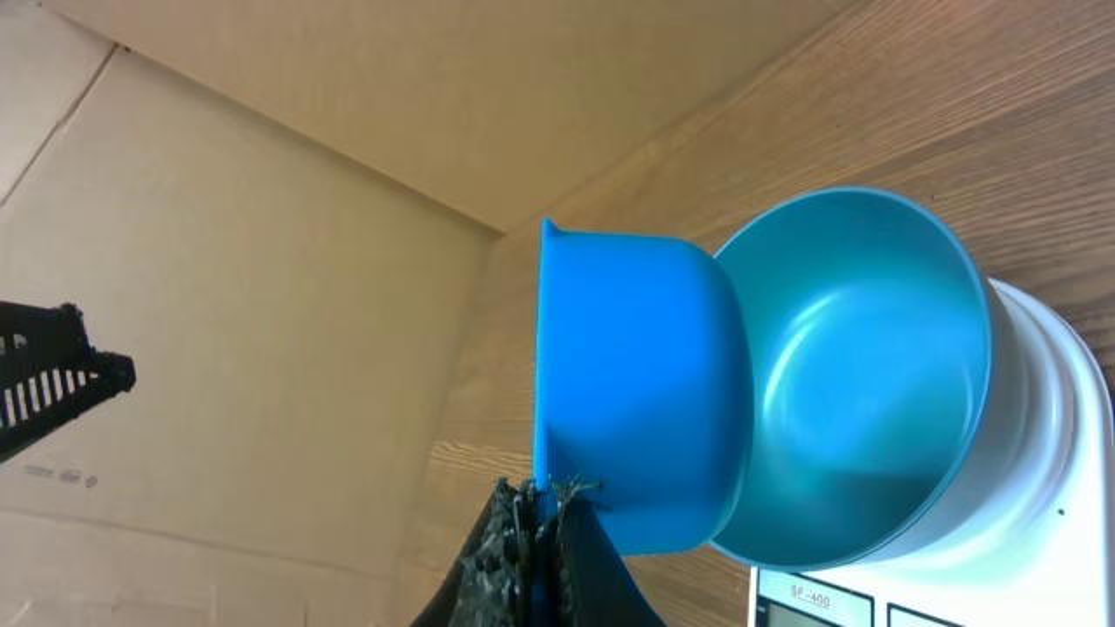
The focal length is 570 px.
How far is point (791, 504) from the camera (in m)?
0.28
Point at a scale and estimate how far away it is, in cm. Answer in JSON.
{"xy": [1016, 572], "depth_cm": 21.5}
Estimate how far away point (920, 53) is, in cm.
36.8
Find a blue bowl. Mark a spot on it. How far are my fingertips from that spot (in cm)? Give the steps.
Where the fingertips would meet: pixel (551, 517), depth ≈ 9.5 cm
Blue bowl: pixel (645, 377), depth ≈ 10.7 cm
Forward = object depth − fingertip depth = 10.7 − 9.5 = 1.2 cm
Right of the fingertips ≈ 1.8 cm
Down from the fingertips ≈ -2.2 cm
Total distance = √(forward² + right² + down²) = √(1.2² + 1.8² + (-2.2)²) = 3.1 cm
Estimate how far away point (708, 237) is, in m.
0.50
